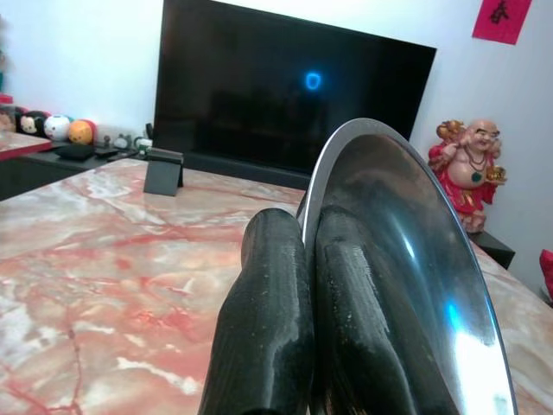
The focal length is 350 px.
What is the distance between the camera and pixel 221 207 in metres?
0.689

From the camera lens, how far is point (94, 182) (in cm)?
69.7

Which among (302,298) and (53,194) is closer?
(302,298)

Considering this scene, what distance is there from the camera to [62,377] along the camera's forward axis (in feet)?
0.870

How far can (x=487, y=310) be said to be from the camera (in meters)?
0.218

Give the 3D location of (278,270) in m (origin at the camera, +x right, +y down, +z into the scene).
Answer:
(0.000, 0.012, 0.066)

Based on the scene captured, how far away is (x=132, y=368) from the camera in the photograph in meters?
0.285

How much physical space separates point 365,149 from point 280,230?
0.094m

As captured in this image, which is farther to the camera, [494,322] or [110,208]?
[110,208]

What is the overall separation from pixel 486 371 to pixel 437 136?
154.4 cm

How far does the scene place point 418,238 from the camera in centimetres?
21.9

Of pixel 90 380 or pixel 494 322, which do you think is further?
pixel 90 380

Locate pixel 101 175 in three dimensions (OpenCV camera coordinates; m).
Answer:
(-0.390, -0.070, 0.754)

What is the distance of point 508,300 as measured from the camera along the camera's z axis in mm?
538

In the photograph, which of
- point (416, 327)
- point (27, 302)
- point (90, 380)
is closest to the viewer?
point (416, 327)

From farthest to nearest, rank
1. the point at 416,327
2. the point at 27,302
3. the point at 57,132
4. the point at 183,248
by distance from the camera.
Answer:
the point at 57,132
the point at 183,248
the point at 27,302
the point at 416,327

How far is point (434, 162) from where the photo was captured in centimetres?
141.5

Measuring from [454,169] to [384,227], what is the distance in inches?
53.85

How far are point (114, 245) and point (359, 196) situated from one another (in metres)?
0.393

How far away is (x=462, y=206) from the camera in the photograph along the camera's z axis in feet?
4.645

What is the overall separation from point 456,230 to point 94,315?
1.070ft

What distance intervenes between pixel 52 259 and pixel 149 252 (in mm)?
110

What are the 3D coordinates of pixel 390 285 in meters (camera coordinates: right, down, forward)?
(0.020, 0.014, 0.064)
